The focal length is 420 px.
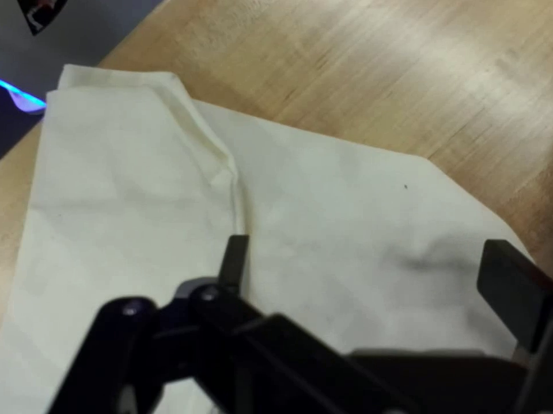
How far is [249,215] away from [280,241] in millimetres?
19

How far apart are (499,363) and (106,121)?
201mm

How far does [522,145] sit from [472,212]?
0.052 meters

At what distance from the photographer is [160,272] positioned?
0.214 m

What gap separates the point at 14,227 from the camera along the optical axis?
0.851 ft

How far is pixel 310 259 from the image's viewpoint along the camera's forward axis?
19.0 cm

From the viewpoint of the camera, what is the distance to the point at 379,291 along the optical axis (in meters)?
0.186

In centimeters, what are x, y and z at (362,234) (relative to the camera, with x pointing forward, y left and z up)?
(18.7, -3.8, -1.2)

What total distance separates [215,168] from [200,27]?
0.104 meters

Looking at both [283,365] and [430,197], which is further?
[430,197]

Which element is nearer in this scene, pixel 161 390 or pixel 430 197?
pixel 161 390

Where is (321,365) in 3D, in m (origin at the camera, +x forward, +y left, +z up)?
(0.082, -0.009, -0.031)

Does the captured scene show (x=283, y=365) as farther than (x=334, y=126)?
No

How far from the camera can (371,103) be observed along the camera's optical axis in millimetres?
221

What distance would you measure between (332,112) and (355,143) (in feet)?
0.074

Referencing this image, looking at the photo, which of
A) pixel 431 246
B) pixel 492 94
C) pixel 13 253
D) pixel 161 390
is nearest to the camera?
pixel 161 390

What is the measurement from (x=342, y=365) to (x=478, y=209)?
0.126 meters

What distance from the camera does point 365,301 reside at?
0.188 m

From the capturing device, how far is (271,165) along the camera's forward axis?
20.3cm

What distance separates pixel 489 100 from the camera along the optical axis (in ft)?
0.677

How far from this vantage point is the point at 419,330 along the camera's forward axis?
18.6 centimetres

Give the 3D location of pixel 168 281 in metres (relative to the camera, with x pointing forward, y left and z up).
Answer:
(0.212, 0.054, -0.037)

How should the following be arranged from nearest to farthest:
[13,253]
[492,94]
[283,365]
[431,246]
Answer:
[283,365]
[431,246]
[492,94]
[13,253]
